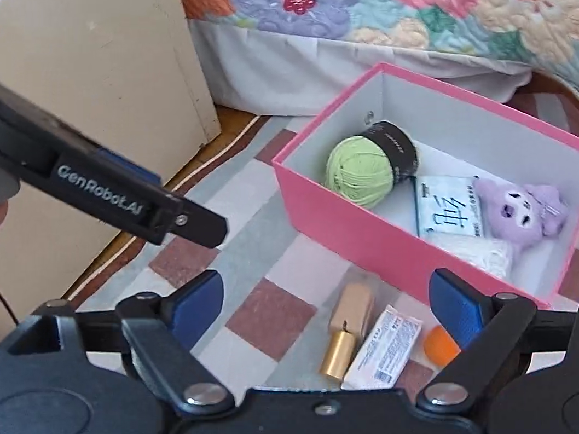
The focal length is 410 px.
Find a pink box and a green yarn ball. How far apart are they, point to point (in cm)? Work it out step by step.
Pink box: at (463, 134), depth ≈ 47.5 cm
Green yarn ball: at (359, 173), depth ≈ 42.5 cm
Offset across the image ≈ 14.1 cm
Depth offset = 47.5 - 42.5 = 5.0 cm
Total distance = sqrt(offset across the image^2 + depth offset^2) = sqrt(14.1^2 + 5.0^2) = 15.0 cm
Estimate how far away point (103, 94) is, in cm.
39.5
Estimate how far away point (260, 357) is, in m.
0.368
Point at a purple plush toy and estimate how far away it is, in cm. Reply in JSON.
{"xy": [524, 215], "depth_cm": 40.1}
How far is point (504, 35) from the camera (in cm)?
40.1
